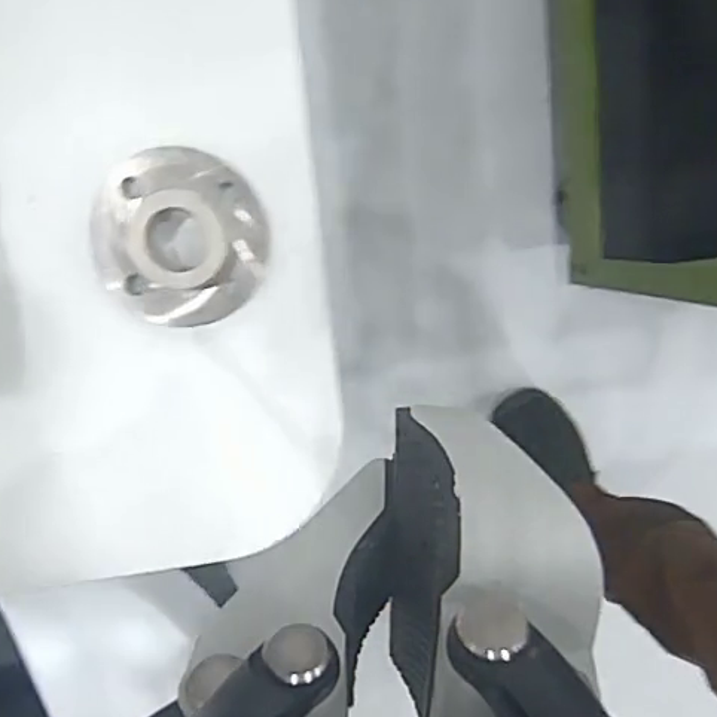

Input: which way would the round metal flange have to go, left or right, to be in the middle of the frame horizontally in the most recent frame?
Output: Right
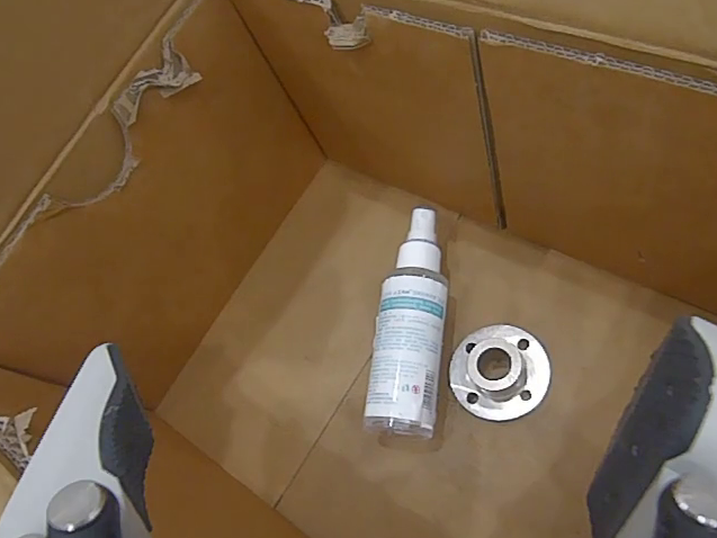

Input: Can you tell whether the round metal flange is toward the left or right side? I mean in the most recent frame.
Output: Right
